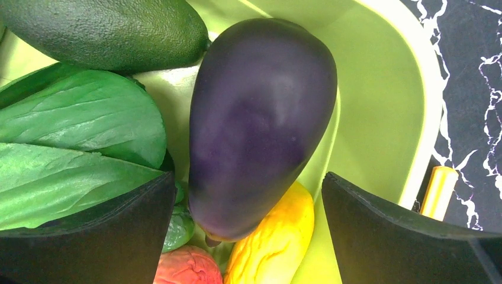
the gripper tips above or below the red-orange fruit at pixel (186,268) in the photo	Above.
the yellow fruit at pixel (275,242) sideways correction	1.7 centimetres to the right.
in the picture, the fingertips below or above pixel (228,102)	Below.
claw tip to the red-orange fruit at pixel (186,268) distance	7.1 centimetres.
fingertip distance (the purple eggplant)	5.2 centimetres.
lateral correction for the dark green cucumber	Left.
